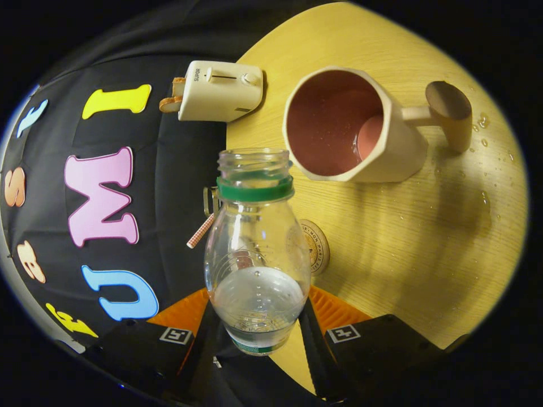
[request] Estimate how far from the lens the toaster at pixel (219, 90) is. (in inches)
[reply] 10.5 in
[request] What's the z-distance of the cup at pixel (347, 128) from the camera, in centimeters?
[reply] 15.3 cm
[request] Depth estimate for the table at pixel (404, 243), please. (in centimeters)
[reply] 14.7 cm
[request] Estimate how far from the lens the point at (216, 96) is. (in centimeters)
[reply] 27.8 cm
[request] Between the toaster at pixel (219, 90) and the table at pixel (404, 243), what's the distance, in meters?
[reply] 0.380 m
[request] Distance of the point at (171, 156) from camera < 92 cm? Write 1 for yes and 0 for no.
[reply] 1
